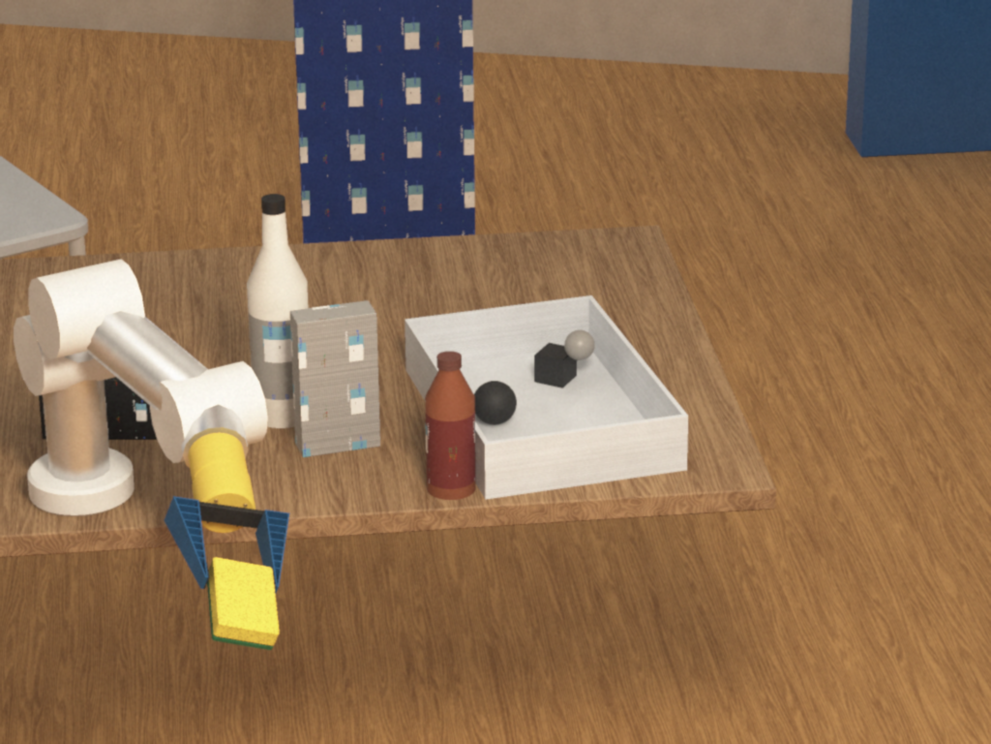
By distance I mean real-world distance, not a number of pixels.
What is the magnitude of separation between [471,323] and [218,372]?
57.6cm

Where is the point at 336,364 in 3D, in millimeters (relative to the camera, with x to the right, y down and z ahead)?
(-197, -9, 3417)

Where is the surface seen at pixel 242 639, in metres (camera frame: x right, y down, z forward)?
(-0.268, 0.283, 2.923)

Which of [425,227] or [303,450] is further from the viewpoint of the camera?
[425,227]

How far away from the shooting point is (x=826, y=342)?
17.639ft

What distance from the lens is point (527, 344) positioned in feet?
12.183

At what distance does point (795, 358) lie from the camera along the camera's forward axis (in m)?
5.310

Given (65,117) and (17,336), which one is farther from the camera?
(65,117)

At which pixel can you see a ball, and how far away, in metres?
[579,345], 3.592 metres

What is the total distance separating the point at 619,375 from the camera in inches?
142.51

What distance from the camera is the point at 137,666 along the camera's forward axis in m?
4.316

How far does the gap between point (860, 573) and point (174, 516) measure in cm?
181.7

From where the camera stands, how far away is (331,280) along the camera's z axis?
395.5cm

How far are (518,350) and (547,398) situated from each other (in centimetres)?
13.7

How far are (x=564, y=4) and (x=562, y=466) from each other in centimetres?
363.1

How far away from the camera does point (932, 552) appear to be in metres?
4.623

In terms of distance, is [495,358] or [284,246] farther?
[495,358]

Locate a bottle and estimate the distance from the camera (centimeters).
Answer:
(272, 313), 346.3 centimeters

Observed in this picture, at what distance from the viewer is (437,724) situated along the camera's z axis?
13.649 feet
